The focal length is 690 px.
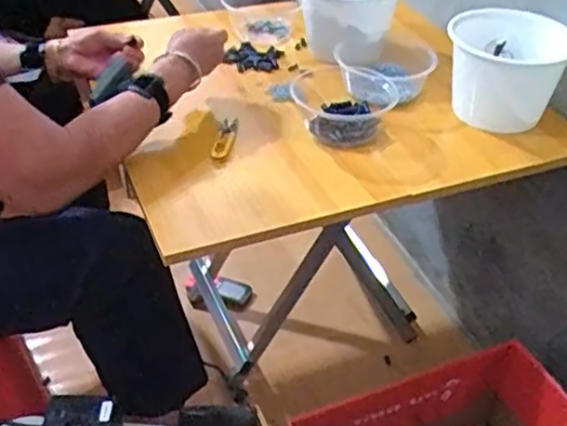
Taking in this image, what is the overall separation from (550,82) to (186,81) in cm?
48.5

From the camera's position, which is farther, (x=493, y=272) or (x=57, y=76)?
(x=493, y=272)

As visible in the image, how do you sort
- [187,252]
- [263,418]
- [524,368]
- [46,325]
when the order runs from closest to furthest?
[187,252]
[46,325]
[524,368]
[263,418]

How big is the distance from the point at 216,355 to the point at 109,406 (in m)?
0.624

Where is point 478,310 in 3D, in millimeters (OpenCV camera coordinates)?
(366, 183, 1273)

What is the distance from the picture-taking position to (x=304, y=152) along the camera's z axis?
92.1cm

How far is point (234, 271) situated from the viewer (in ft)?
4.596

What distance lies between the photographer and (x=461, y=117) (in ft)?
3.170

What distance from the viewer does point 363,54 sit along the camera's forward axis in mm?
1047

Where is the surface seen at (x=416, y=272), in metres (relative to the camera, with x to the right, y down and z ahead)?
(0.284, 0.126, 1.449)

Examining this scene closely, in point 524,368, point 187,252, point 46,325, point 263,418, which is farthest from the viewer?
point 263,418

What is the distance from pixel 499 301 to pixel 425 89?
443 mm

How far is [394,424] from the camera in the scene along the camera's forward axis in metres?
1.005

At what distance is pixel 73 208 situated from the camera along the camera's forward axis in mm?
859

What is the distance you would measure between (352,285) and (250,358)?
0.260 metres

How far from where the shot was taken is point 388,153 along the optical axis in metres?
0.912

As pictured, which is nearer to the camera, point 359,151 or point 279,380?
point 359,151

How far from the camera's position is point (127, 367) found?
986mm

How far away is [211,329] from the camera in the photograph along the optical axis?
4.622ft

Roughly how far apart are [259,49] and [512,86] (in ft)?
1.455

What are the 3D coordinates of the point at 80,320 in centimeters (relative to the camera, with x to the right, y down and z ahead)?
(-25.9, 13.8, 88.8)

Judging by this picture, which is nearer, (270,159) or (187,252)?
(187,252)

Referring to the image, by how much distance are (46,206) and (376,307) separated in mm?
669
